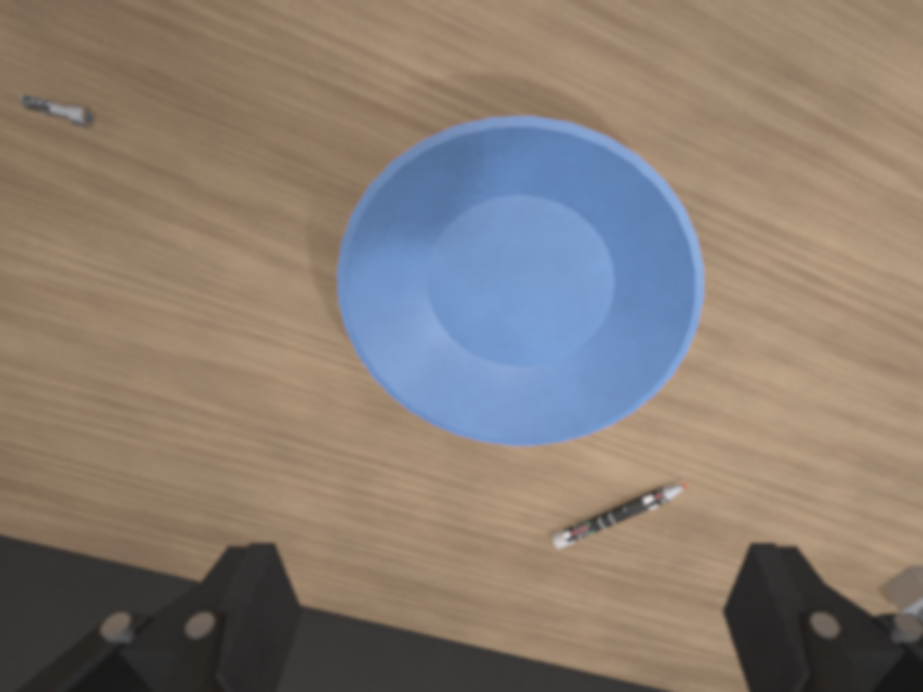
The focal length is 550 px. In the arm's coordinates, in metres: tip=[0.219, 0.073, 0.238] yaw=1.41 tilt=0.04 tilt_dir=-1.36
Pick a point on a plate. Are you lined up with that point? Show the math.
Plate: at (520, 281)
Where the gripper would land: (524, 288)
Error right in the image ≈ -0.002 m
Error up in the image ≈ 0.003 m
Image right, in the arm's axes = (cos(yaw), sin(yaw)) = (cos(1.41), sin(1.41)) = (0.160, 0.987)
Image up, in the arm's axes = (-sin(yaw), cos(yaw)) = (-0.987, 0.160)
Move = error right × image right + error up × image up = -0.002 × (0.160, 0.987) + 0.003 × (-0.987, 0.160) = (-0.003, -0.001) m
New position = tip + move = (0.219, 0.073) + (-0.003, -0.001) = (0.216, 0.072) m
Length of the move = √((-0.003)² + (-0.001)²) = 0.003 m
Lined up (within 0.02 m)? 0.003 < 0.02, so yes
